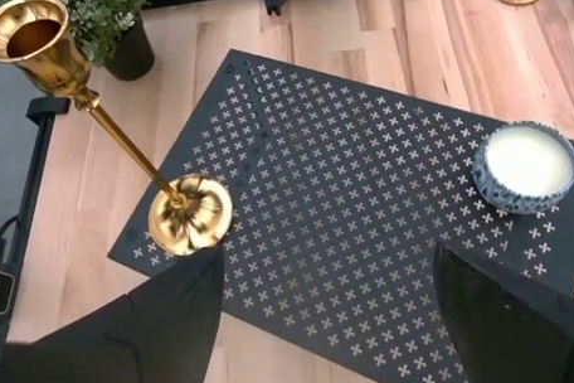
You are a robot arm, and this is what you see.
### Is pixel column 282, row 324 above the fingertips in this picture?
No

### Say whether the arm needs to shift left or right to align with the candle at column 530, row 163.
right

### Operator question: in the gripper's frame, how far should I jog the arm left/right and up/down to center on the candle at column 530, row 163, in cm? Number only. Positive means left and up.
[-14.7, -2.3]

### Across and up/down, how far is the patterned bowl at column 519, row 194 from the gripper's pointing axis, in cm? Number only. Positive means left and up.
[-13.5, -3.9]

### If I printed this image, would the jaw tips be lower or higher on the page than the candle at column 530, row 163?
Lower

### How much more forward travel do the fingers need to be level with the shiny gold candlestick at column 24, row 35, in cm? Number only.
7.2

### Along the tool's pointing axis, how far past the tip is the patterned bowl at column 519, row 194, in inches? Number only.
5.8

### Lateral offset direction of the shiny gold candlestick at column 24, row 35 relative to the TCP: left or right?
left

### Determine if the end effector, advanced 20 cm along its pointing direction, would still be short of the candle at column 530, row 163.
No

